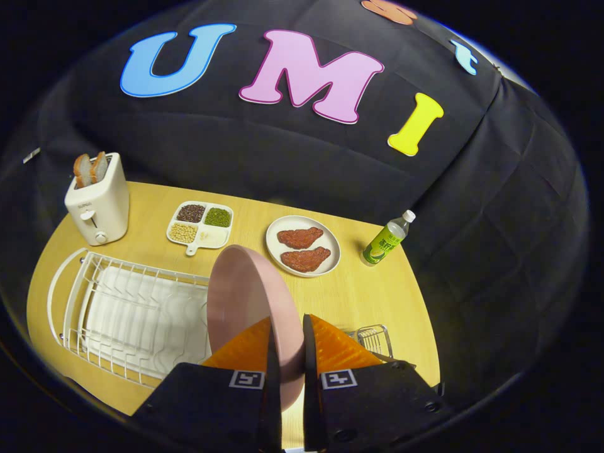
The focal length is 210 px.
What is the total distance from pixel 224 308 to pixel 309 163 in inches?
22.01

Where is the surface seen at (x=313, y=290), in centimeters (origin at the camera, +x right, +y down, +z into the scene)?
(2.8, 16.8, 45.4)

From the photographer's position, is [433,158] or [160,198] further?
[433,158]

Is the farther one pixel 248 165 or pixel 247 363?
pixel 248 165

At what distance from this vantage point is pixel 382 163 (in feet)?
2.25

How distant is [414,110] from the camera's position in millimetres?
518

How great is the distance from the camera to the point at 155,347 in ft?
0.73

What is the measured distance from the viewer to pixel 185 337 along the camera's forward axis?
0.863 ft

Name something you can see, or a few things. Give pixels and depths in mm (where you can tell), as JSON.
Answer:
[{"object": "wooden table", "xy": [364, 289], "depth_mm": 503}, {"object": "toaster", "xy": [98, 200]}, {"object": "round pink plate", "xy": [245, 296]}, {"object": "white wire dish rack", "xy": [125, 314]}, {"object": "small wire basket", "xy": [374, 338]}]

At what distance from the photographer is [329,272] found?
1.671 feet

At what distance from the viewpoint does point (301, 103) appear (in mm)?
475

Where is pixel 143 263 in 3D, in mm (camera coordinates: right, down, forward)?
(-339, 87, 339)

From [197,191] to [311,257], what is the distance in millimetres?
407

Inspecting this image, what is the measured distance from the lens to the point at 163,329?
0.25 metres

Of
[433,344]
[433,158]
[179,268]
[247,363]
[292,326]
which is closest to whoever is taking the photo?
[247,363]

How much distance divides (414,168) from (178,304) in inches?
36.63

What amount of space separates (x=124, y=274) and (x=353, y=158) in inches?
29.27

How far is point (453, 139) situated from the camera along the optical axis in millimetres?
628
